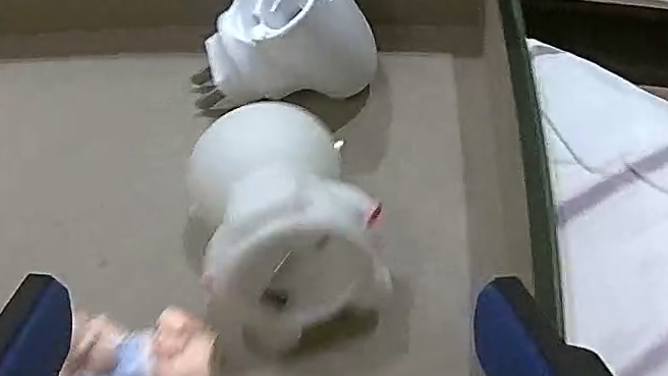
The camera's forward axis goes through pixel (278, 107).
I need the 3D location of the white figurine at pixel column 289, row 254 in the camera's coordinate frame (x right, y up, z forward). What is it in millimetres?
(5, -33, 155)
